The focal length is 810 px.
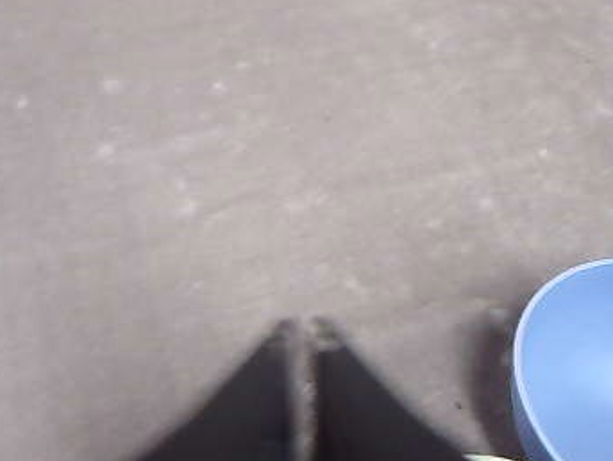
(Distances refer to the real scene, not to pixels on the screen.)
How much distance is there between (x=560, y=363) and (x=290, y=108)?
283 millimetres

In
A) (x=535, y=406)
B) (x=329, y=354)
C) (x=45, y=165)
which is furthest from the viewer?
(x=45, y=165)

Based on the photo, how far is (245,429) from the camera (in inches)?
3.70

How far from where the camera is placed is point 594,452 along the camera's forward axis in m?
0.426

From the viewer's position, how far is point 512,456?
431mm

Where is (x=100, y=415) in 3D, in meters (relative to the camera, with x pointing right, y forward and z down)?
(-0.110, 0.441, 0.099)

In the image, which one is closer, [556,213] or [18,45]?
[556,213]

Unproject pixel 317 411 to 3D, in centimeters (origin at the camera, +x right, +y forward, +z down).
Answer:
(0.1, 10.7, 2.3)

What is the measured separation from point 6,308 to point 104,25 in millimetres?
293

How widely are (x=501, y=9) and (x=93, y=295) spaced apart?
17.34 inches

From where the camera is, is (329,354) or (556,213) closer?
(329,354)

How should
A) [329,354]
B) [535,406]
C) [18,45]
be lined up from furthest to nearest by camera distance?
[18,45] → [535,406] → [329,354]

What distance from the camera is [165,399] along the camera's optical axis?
0.449 meters

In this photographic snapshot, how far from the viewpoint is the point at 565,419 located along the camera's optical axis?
17.09 inches

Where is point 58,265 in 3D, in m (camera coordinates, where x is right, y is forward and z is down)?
(-0.155, 0.509, 0.022)

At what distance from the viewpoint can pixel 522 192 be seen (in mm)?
563

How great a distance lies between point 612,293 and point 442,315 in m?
0.099

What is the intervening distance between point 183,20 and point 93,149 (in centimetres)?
17.1

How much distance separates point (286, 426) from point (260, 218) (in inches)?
17.06

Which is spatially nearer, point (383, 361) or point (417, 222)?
point (383, 361)

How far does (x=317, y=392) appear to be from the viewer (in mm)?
112

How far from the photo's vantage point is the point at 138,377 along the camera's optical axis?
457 millimetres

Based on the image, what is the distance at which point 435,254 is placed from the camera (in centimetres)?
52.2
